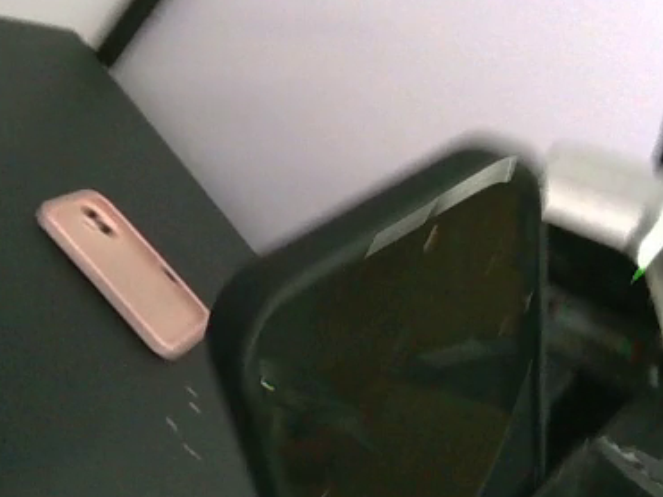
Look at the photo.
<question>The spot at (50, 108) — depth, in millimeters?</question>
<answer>650 millimeters</answer>
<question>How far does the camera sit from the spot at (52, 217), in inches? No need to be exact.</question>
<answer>21 inches</answer>
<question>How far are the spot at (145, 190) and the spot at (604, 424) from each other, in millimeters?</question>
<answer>546 millimeters</answer>
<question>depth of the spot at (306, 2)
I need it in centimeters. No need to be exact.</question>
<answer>75 centimeters</answer>
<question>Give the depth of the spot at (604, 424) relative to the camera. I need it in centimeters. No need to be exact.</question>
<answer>20 centimeters</answer>
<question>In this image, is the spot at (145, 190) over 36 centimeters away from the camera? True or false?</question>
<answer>true</answer>
